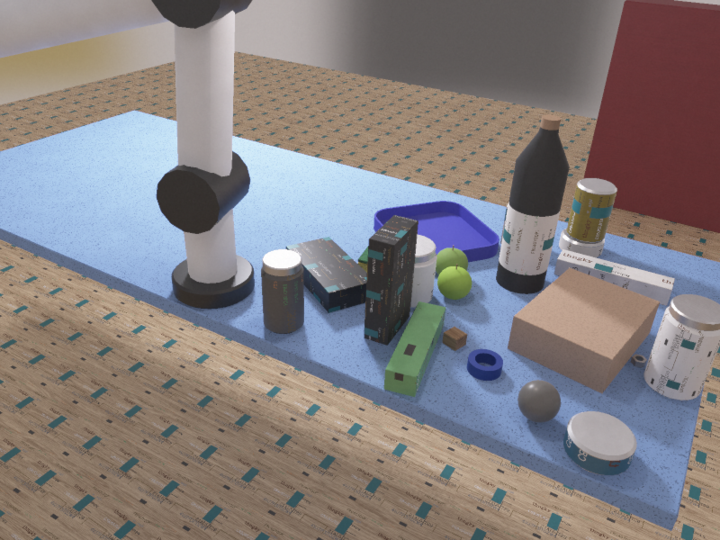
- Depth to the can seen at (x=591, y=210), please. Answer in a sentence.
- The camera is 122.0 centimetres from the can seen at (x=591, y=210).
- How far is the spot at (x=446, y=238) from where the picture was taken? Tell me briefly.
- Somewhere near 132.0 centimetres.
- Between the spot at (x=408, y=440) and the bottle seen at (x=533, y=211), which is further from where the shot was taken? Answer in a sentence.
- That would be the spot at (x=408, y=440).
